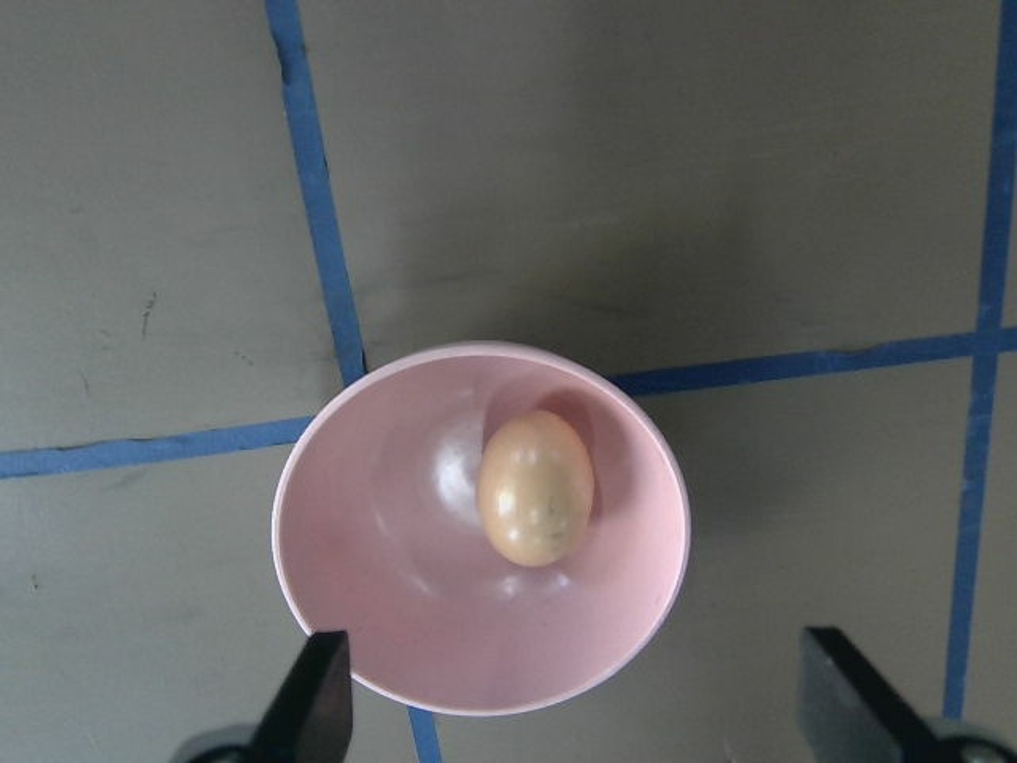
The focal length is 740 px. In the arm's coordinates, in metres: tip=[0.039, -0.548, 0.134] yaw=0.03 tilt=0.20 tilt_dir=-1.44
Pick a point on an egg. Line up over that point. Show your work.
Egg: pixel (534, 480)
Spot straight below the gripper: (542, 463)
Offset right in the picture ≈ -0.003 m
Offset up in the picture ≈ -0.006 m
Picture right, in the arm's axes = (cos(yaw), sin(yaw)) = (cos(0.03), sin(0.03)) = (1.000, 0.030)
Picture up, in the arm's axes = (-sin(yaw), cos(yaw)) = (-0.030, 1.000)
Move = offset right * picture right + offset up * picture up = -0.003 * (1.000, 0.030) + (-0.006) * (-0.030, 1.000) = (-0.003, -0.006) m
Target = tip + move = (0.039, -0.548) + (-0.003, -0.006) = (0.036, -0.554) m
Distance to move = sqrt((-0.003)^2 + (-0.006)^2) = 0.007 m
Lined up before the move (within 0.02 m)? 0.007 < 0.02, so yes
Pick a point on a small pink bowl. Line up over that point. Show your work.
Small pink bowl: pixel (461, 631)
Spot straight below the gripper: (542, 463)
Offset right in the picture ≈ -0.030 m
Offset up in the picture ≈ -0.068 m
Picture right, in the arm's axes = (cos(yaw), sin(yaw)) = (cos(0.03), sin(0.03)) = (1.000, 0.030)
Picture up, in the arm's axes = (-sin(yaw), cos(yaw)) = (-0.030, 1.000)
Move = offset right * picture right + offset up * picture up = -0.030 * (1.000, 0.030) + (-0.068) * (-0.030, 1.000) = (-0.028, -0.069) m
Target = tip + move = (0.039, -0.548) + (-0.028, -0.069) = (0.011, -0.617) m
Distance to move = sqrt((-0.028)^2 + (-0.069)^2) = 0.074 m
Lined up before the move (within 0.02 m)? 0.074 >= 0.02, so no
